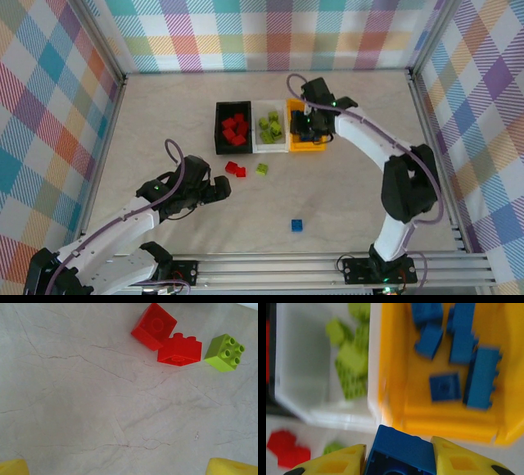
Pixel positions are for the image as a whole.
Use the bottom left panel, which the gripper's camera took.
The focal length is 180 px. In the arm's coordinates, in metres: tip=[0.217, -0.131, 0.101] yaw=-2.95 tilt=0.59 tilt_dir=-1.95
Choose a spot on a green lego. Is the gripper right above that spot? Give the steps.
Green lego: pixel (225, 352)
Going straight down, the gripper lands at: (86, 439)
Gap right in the image ≈ 0.146 m
Gap up in the image ≈ 0.091 m
Image right, in the arm's axes = (cos(yaw), sin(yaw)) = (cos(-2.95), sin(-2.95)) = (-0.982, -0.190)
Image up, in the arm's axes = (-sin(yaw), cos(yaw)) = (0.190, -0.982)
Move = gap right × image right + gap up × image up = 0.146 × (-0.982, -0.190) + 0.091 × (0.190, -0.982) = (-0.126, -0.117) m
New position = tip + move = (0.217, -0.131) + (-0.126, -0.117) = (0.091, -0.248) m
Distance to move = √((-0.126)² + (-0.117)²) = 0.172 m
Lined up (within 0.02 m)? 0.172 ≥ 0.02, so no
